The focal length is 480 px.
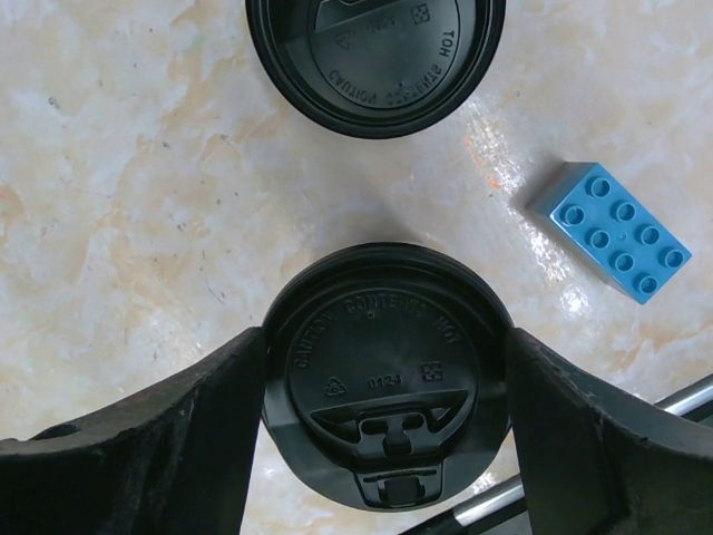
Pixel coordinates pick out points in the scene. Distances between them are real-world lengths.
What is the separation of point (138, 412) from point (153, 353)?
20.5 cm

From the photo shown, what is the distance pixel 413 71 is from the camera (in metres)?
0.19

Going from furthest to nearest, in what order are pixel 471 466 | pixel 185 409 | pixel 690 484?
pixel 471 466, pixel 185 409, pixel 690 484

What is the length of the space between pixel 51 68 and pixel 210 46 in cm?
7.8

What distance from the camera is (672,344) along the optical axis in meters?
0.25

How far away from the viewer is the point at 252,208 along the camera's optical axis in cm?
25.5

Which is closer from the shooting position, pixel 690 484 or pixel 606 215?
pixel 690 484

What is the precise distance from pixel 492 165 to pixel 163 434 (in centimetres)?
20.5

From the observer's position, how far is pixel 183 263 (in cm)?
26.4

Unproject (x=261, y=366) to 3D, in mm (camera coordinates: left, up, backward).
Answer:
(26, -27, -135)

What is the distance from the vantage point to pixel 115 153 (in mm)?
253

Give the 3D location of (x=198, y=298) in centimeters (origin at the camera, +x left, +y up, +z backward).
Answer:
(8.4, -1.6, -26.8)

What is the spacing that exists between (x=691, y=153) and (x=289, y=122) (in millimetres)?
206

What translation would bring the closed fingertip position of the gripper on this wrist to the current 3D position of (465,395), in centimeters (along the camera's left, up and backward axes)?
(-2.2, -1.6, 0.8)

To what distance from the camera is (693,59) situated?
0.727ft

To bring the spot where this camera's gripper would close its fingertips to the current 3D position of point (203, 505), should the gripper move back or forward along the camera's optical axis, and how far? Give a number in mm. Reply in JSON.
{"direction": "back", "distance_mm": 52}

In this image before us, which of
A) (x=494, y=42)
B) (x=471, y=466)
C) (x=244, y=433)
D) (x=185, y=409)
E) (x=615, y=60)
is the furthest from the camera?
(x=615, y=60)

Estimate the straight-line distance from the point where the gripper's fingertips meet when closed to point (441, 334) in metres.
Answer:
0.02

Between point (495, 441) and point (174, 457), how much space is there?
9.9cm

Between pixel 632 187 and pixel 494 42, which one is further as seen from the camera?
pixel 632 187

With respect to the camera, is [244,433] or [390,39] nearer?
[244,433]

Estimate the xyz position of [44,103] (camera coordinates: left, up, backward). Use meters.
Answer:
(0.153, 0.081, -0.251)

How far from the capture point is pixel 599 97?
9.01 inches

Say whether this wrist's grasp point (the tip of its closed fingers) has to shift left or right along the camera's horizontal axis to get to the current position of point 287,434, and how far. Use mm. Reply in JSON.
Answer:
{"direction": "left", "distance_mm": 31}

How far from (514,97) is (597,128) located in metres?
0.05

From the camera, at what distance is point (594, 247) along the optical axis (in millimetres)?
205

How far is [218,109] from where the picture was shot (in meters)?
0.24
